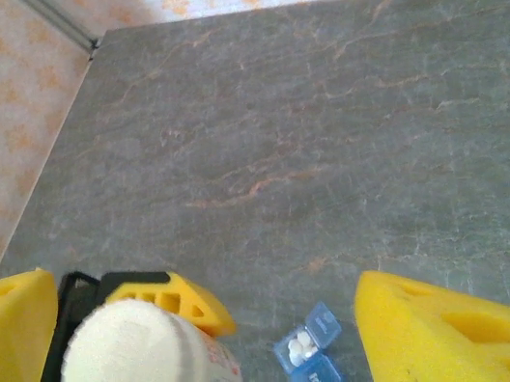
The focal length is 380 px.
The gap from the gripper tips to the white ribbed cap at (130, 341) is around 5cm.
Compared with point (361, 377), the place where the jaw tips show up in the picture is higher.
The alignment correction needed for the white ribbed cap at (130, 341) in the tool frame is 2cm left and 4cm down.
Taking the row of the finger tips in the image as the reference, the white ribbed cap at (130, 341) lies below it.
